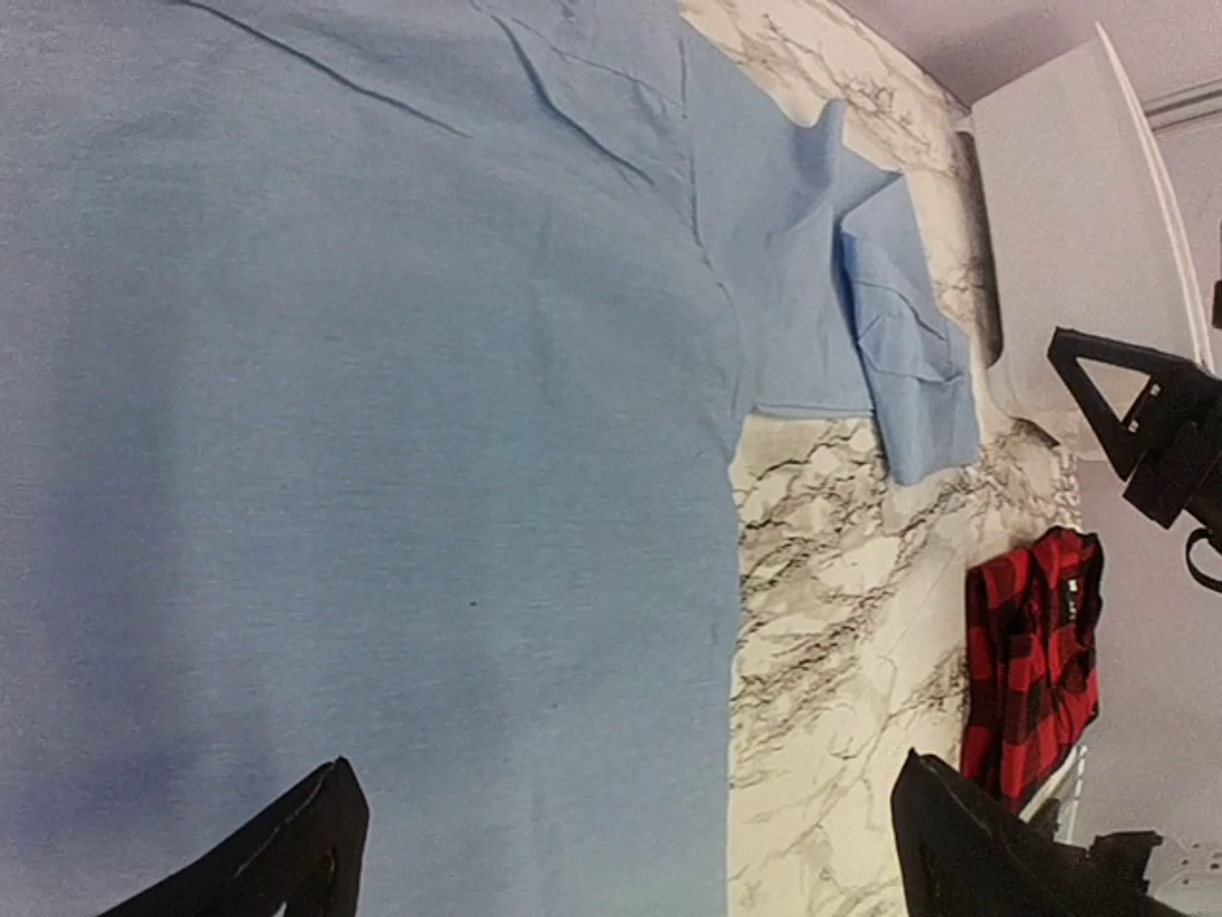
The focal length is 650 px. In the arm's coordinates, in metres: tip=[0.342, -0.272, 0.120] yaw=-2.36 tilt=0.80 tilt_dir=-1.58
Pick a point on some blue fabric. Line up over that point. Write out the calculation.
Blue fabric: pixel (392, 344)
Where the gripper would land: (418, 678)
Offset right in the image ≈ -0.009 m
Offset up in the image ≈ 0.102 m
Image right, in the arm's axes = (cos(yaw), sin(yaw)) = (cos(-2.36), sin(-2.36)) = (-0.710, -0.704)
Image up, in the arm's axes = (-sin(yaw), cos(yaw)) = (0.704, -0.710)
Move = offset right · image right + offset up · image up = -0.009 · (-0.710, -0.704) + 0.102 · (0.704, -0.710) = (0.078, -0.066) m
Target = tip + move = (0.342, -0.272) + (0.078, -0.066) = (0.420, -0.338) m
Distance to move = √(0.078² + (-0.066)²) = 0.102 m
Lined up before moving (within 0.02 m)? 0.102 ≥ 0.02, so no
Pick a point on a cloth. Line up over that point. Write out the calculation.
Cloth: pixel (1033, 600)
Where the gripper would land: (418, 678)
Offset right in the image ≈ 0.424 m
Offset up in the image ≈ -0.017 m (measured in the arm's xy plane; from this camera angle, the point appears above the landing spot)
Image right, in the arm's axes = (cos(yaw), sin(yaw)) = (cos(-2.36), sin(-2.36)) = (-0.710, -0.704)
Image up, in the arm's axes = (-sin(yaw), cos(yaw)) = (0.704, -0.710)
Move = offset right · image right + offset up · image up = 0.424 · (-0.710, -0.704) + (-0.017) · (0.704, -0.710) = (-0.313, -0.286) m
Target = tip + move = (0.342, -0.272) + (-0.313, -0.286) = (0.029, -0.558) m
Distance to move = √((-0.313)² + (-0.286)²) = 0.424 m
Lined up before moving (within 0.02 m)? 0.424 ≥ 0.02, so no
